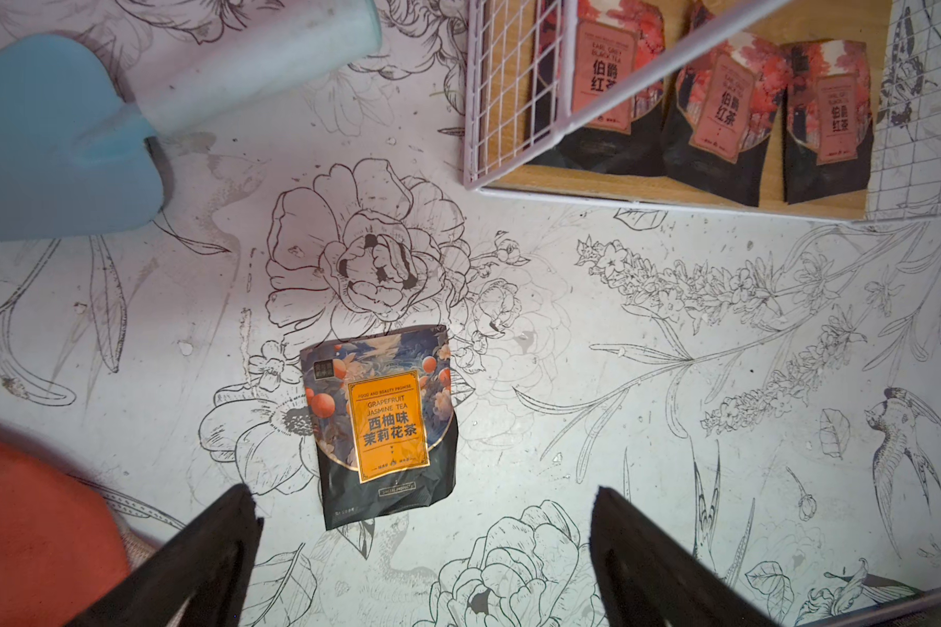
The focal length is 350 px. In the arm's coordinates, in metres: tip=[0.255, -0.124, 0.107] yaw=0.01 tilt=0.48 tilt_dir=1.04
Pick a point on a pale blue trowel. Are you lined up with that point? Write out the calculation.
Pale blue trowel: at (46, 164)
Where the gripper would land: (381, 401)
Offset right in the image ≈ -0.135 m
Offset up in the image ≈ 0.102 m
Image right, in the arm's axes = (cos(yaw), sin(yaw)) = (cos(0.01), sin(0.01)) = (1.000, 0.010)
Image up, in the arm's axes = (-sin(yaw), cos(yaw)) = (-0.010, 1.000)
Move = offset right × image right + offset up × image up = -0.135 × (1.000, 0.010) + 0.102 × (-0.010, 1.000) = (-0.136, 0.101) m
New position = tip + move = (0.255, -0.124) + (-0.136, 0.101) = (0.119, -0.023) m
Length of the move = √((-0.136)² + 0.101²) = 0.169 m
Lined up (within 0.02 m)? 0.169 ≥ 0.02, so no
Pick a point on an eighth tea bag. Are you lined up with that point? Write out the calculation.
Eighth tea bag: at (830, 136)
Where the gripper would land: (381, 401)
Offset right in the image ≈ 0.285 m
Offset up in the image ≈ 0.143 m
Image right, in the arm's axes = (cos(yaw), sin(yaw)) = (cos(0.01), sin(0.01)) = (1.000, 0.010)
Image up, in the arm's axes = (-sin(yaw), cos(yaw)) = (-0.010, 1.000)
Move = offset right × image right + offset up × image up = 0.285 × (1.000, 0.010) + 0.143 × (-0.010, 1.000) = (0.284, 0.146) m
New position = tip + move = (0.255, -0.124) + (0.284, 0.146) = (0.539, 0.022) m
Length of the move = √(0.284² + 0.146²) = 0.319 m
Lined up (within 0.02 m)? 0.319 ≥ 0.02, so no
